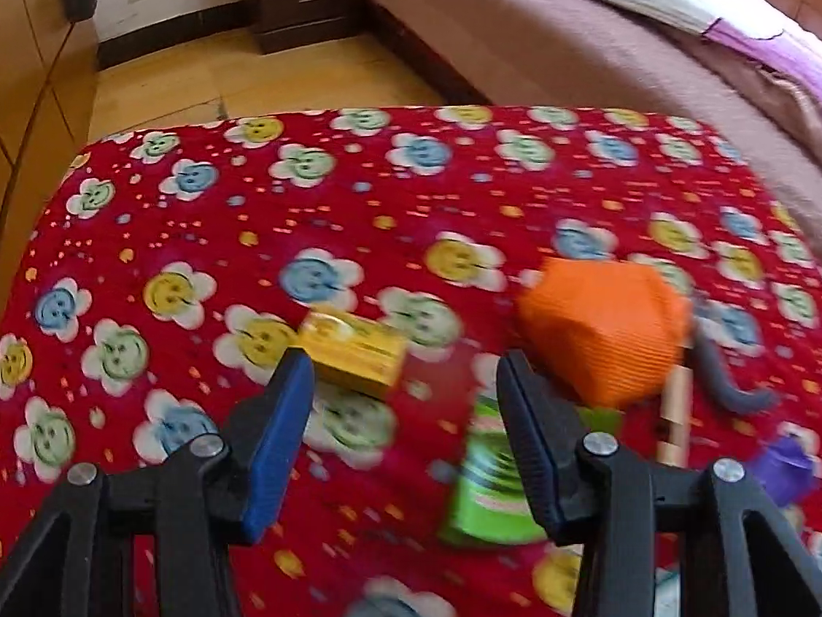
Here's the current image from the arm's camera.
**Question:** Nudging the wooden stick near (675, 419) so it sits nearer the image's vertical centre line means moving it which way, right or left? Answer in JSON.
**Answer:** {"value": "left"}

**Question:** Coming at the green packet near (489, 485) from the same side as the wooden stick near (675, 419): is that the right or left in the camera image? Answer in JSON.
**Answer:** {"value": "right"}

